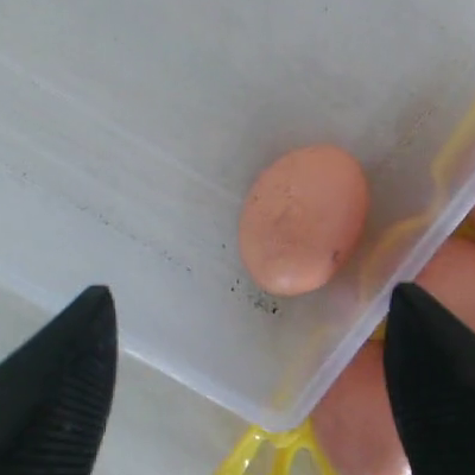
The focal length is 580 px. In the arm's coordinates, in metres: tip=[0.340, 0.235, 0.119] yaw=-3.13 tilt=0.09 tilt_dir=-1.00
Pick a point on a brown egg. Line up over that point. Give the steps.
Brown egg: at (306, 206)
Spot straight below the gripper: (262, 204)
Offset right in the picture: about 0.014 m
Offset up in the picture: about 0.002 m
Picture right, in the arm's axes = (cos(yaw), sin(yaw)) = (cos(-3.13), sin(-3.13)) = (-1.000, -0.012)
Picture up, in the arm's axes = (-sin(yaw), cos(yaw)) = (0.012, -1.000)
Move = offset right * picture right + offset up * picture up = 0.014 * (-1.000, -0.012) + 0.002 * (0.012, -1.000) = (-0.014, -0.002) m
Goal = tip + move = (0.340, 0.235) + (-0.014, -0.002) = (0.326, 0.233) m
Distance to move = sqrt((-0.014)^2 + (-0.002)^2) = 0.014 m
Lined up before moving (within 0.02 m)? 0.014 < 0.02, so yes
